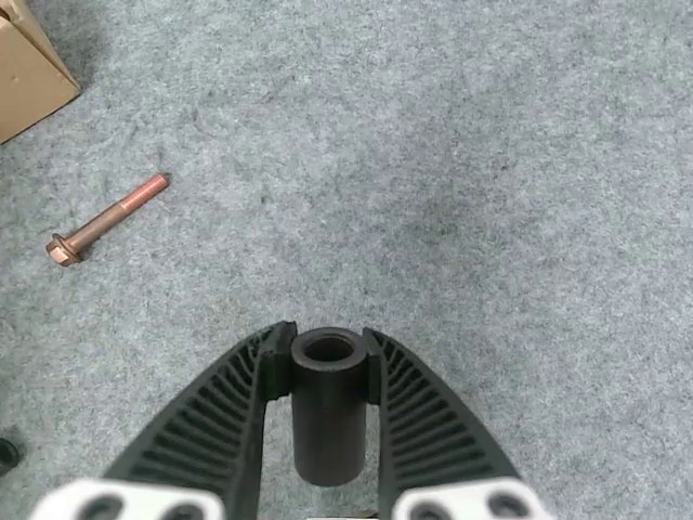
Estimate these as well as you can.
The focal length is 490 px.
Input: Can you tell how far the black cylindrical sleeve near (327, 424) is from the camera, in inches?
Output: I'd say 4.9 in.
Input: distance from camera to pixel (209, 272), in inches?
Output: Its depth is about 11.1 in.
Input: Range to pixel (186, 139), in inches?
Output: About 11.9 in.
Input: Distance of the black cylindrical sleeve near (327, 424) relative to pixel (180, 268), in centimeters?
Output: They're about 18.8 cm apart.
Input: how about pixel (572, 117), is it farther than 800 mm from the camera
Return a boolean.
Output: false
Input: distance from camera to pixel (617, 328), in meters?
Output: Depth: 0.274 m.
